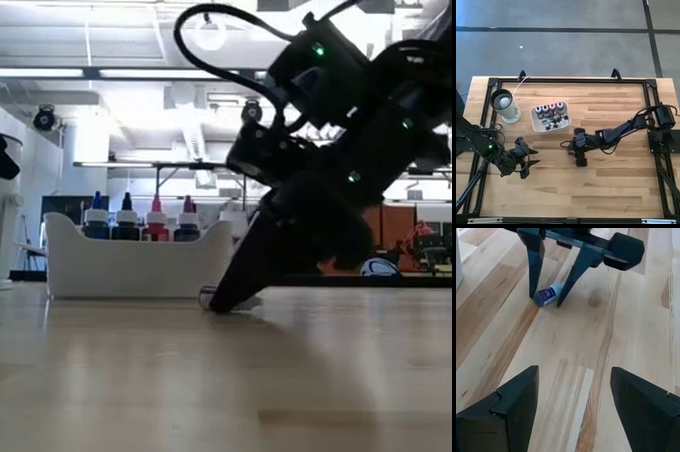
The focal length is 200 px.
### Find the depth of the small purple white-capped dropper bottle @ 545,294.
About 25.9 cm

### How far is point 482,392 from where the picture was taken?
About 19.1 cm

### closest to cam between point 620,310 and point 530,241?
Point 530,241

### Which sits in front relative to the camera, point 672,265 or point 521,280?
Point 521,280

